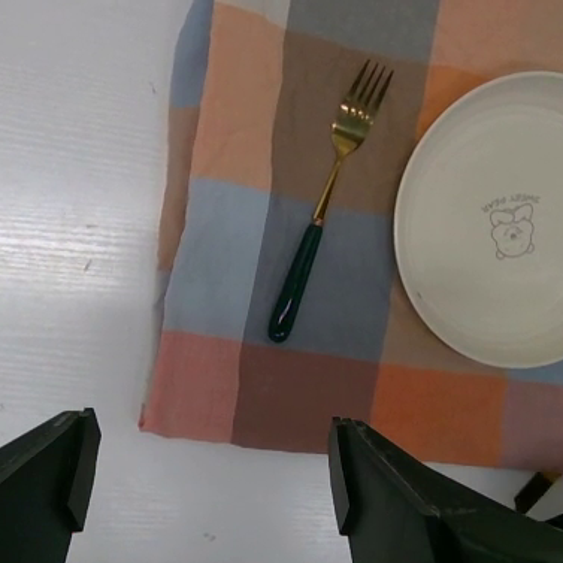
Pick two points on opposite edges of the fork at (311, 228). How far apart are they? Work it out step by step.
Physical span ≈ 19.2 cm
Edge pixels: (269, 335), (377, 63)
Span in the image = √((377 - 269)² + (335 - 63)²) = 293 px
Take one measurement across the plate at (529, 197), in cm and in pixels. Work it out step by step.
Physical span ≈ 20.0 cm
Edge pixels: (527, 72), (527, 366)
Span in the image = 366 - 72 = 294 px
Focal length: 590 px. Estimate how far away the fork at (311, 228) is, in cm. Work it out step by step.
Depth = focal length · physical span / span in the image = 590 · 19.2 / 293 = 38.7 cm
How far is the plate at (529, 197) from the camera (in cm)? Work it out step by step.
Depth = focal length · physical span / span in the image = 590 · 20.0 / 294 = 40.1 cm
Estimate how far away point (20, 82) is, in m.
0.361
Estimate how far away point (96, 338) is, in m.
0.395
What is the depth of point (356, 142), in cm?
39.0
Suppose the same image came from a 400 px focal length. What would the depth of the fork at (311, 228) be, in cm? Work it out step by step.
Depth = focal length · physical span / span in the image = 400 · 19.2 / 293 = 26.2 cm
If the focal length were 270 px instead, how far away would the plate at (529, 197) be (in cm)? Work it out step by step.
Depth = focal length · physical span / span in the image = 270 · 20.0 / 294 = 18.4 cm
